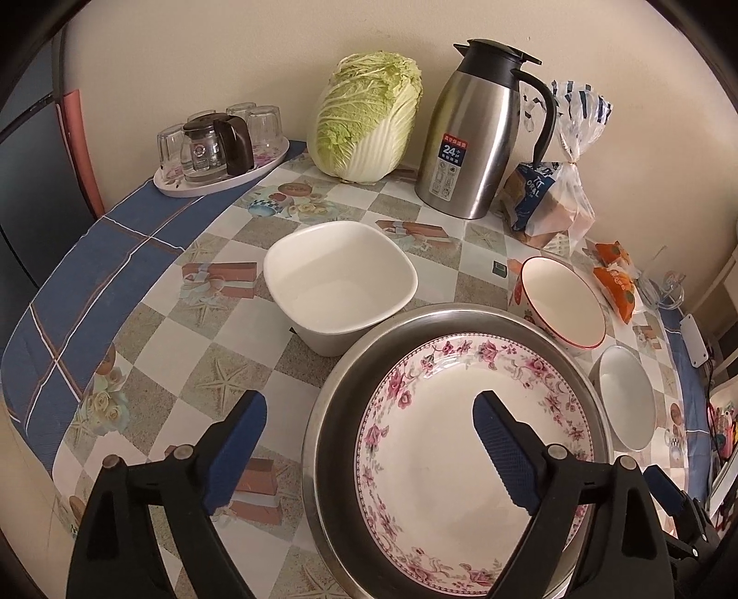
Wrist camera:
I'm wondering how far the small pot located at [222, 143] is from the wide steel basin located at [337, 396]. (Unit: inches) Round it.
About 17 in
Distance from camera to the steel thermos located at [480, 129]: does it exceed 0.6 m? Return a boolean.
False
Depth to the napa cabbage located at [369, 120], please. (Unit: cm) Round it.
About 30 cm
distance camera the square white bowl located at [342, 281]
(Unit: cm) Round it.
About 28 cm
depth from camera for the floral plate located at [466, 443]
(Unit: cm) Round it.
About 18 cm
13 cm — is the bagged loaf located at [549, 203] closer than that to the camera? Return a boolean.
False
